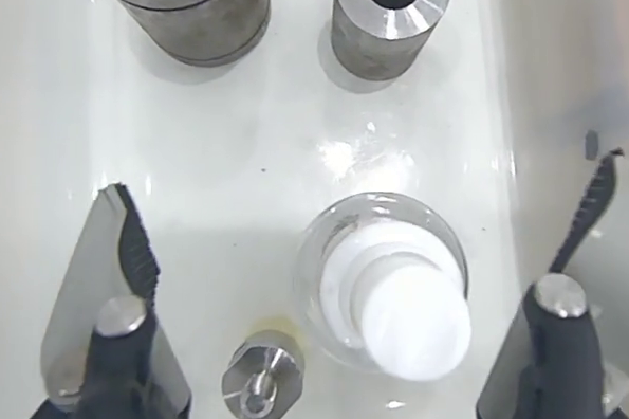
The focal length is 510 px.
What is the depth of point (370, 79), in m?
0.210
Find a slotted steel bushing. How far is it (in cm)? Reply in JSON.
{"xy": [386, 4], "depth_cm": 17.1}
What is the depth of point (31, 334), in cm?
19.2
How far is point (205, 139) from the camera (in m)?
0.204
